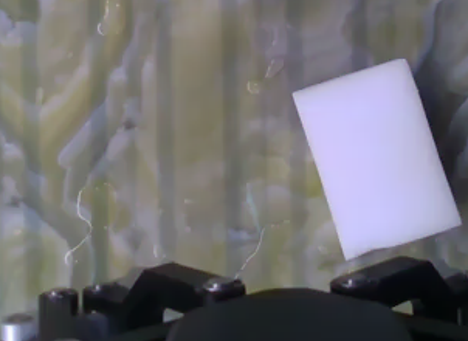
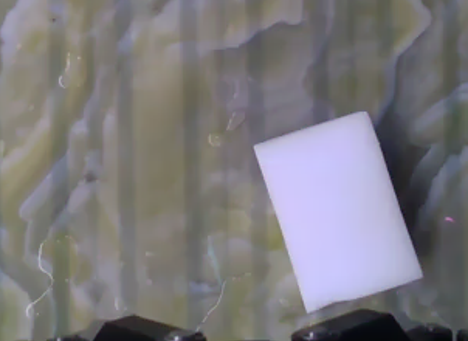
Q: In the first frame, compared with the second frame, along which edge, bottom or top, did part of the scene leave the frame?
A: top
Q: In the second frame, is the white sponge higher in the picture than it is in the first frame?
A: no
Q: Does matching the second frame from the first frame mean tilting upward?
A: yes
